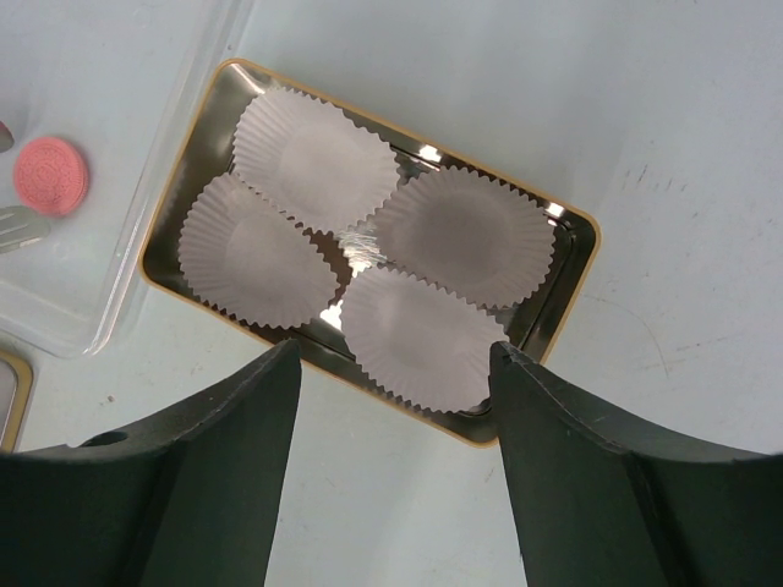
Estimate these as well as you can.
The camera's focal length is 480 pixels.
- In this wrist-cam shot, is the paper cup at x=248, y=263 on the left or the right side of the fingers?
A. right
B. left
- B. left
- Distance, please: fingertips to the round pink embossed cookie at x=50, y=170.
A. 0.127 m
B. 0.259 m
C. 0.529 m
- B. 0.259 m
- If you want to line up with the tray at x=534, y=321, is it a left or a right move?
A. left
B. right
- B. right
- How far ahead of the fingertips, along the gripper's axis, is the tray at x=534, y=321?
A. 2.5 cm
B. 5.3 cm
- B. 5.3 cm
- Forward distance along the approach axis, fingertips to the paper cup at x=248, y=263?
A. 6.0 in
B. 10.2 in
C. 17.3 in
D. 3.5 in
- D. 3.5 in
